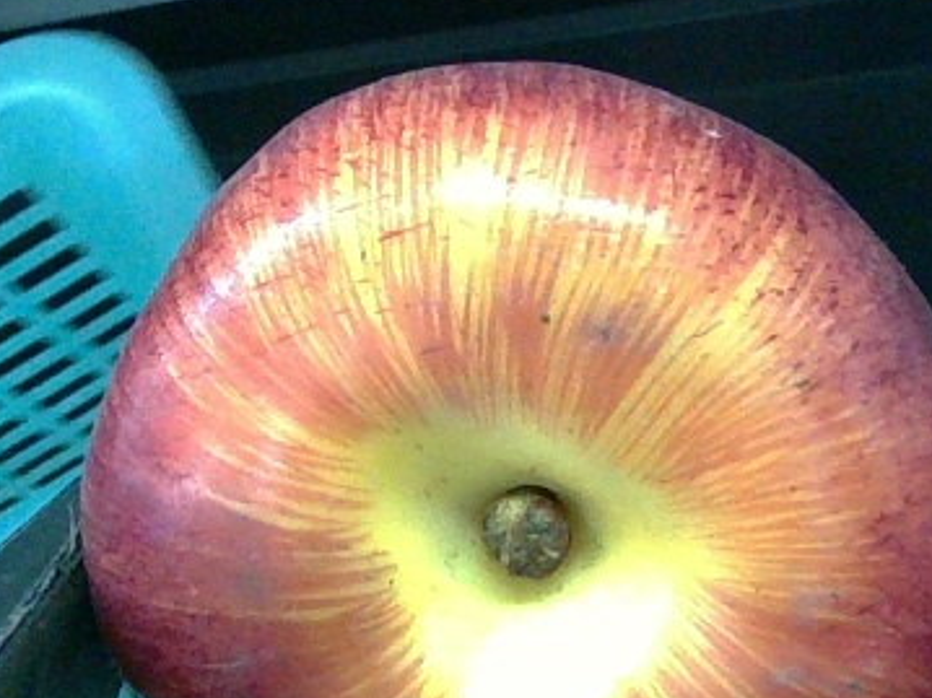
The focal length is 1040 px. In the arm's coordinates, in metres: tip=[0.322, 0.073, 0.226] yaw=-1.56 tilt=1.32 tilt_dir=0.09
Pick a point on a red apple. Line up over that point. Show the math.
Red apple: at (536, 489)
Spot straight below the gripper: (524, 495)
Gap right in the picture ≈ 0.005 m
Gap up in the picture ≈ -0.013 m
Picture right, in the arm's axes = (cos(yaw), sin(yaw)) = (cos(-1.56), sin(-1.56)) = (0.011, -1.000)
Picture up, in the arm's axes = (-sin(yaw), cos(yaw)) = (1.000, 0.011)
Move = gap right · picture right + gap up · picture up = 0.005 · (0.011, -1.000) + (-0.013) · (1.000, 0.011) = (-0.013, -0.005) m
Target = tip + move = (0.322, 0.073) + (-0.013, -0.005) = (0.309, 0.068) m
Length of the move = √((-0.013)² + (-0.005)²) = 0.014 m
Lined up before moving (within 0.02 m)? 0.014 < 0.02, so yes
